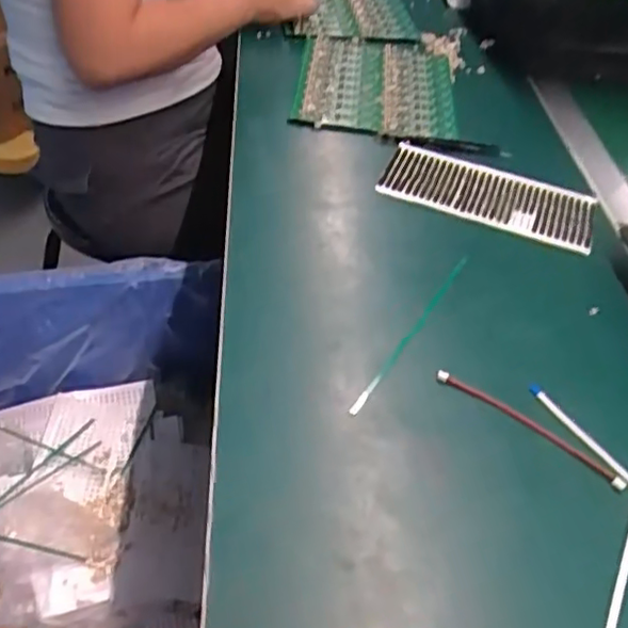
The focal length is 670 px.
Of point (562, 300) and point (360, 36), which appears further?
point (360, 36)

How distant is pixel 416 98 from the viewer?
715 millimetres

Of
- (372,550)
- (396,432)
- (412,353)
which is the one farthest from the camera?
(412,353)

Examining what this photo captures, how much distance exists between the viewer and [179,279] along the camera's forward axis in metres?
0.71

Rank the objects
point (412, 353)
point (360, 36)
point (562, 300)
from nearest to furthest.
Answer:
1. point (412, 353)
2. point (562, 300)
3. point (360, 36)

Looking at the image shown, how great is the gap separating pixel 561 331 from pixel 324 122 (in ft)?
1.03

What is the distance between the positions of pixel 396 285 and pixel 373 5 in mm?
519

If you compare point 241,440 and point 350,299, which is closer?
point 241,440

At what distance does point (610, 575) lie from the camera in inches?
14.63

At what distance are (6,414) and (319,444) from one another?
48.3 centimetres

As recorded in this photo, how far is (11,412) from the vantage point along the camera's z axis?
754 mm

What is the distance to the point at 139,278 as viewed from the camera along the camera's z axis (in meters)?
0.70

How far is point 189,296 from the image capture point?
721 mm

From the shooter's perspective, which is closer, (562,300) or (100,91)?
(562,300)

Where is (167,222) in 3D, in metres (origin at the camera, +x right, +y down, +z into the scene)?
(-0.192, -0.120, 0.876)

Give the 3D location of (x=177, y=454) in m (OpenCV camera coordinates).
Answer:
(-0.152, 0.157, 0.745)

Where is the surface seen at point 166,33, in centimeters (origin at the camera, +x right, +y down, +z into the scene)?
(-18.0, -34.3, 81.4)

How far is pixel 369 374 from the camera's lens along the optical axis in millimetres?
460

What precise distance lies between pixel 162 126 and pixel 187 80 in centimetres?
6.2

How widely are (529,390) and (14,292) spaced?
1.649ft

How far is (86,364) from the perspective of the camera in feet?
2.48

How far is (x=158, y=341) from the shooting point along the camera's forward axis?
752 mm

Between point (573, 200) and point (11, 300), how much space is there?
55.6 cm
